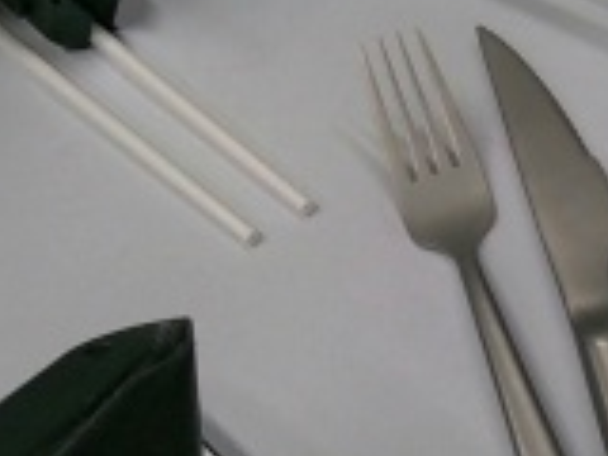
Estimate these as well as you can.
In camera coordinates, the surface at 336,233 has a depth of 8.6 in.
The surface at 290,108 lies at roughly 10.4 in from the camera.
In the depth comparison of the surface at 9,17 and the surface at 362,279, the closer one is the surface at 362,279.
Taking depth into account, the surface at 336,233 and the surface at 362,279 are 0.8 in apart.
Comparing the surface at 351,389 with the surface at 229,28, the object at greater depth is the surface at 229,28.
